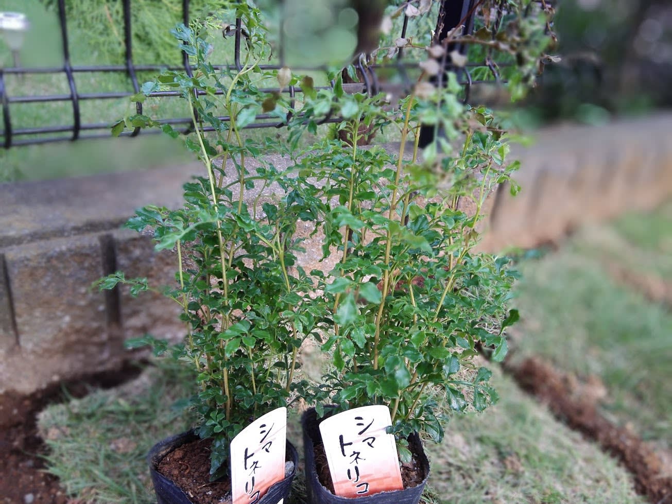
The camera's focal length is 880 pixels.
Question: What is the depth value of the thin green stem at (221, 245) in cm? Tell me briefly.
Answer: Its depth is about 75.0 cm.

Question: Identify the one closer to the camera: the white plant label at (361, 451) or the surface at (436, 176). Tell me briefly.
Answer: the surface at (436, 176)

Question: What distance separates the surface at (117, 261) from the camera in cm? Tell me briefly.
Answer: 108.3 cm or so.

Question: What is the direct line distance between the thin green stem at (221, 245) and the white plant label at (361, 451) in cm? Tell me briefly.
Answer: About 21.9 cm.

